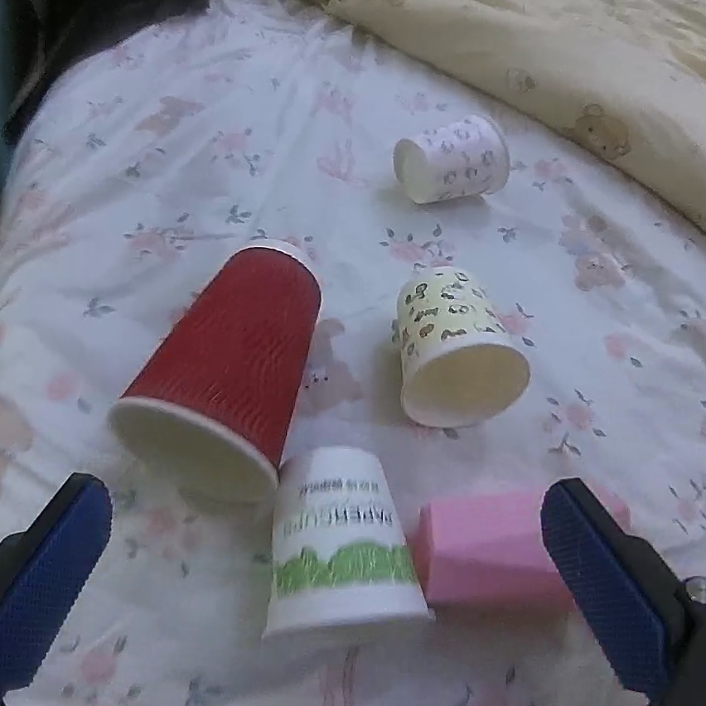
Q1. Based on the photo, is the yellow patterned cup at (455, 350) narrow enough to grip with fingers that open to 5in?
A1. yes

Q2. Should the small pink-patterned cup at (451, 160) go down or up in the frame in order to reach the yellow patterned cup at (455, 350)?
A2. down

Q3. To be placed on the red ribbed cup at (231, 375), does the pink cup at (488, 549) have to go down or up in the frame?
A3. up

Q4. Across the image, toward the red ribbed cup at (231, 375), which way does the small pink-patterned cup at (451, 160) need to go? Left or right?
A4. left

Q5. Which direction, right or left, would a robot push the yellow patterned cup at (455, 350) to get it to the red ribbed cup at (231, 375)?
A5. left

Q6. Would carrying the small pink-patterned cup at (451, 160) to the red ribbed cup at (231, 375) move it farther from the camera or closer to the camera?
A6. closer

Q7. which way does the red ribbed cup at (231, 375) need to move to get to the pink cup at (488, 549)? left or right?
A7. right

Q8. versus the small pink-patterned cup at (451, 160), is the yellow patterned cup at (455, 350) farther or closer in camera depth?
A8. closer

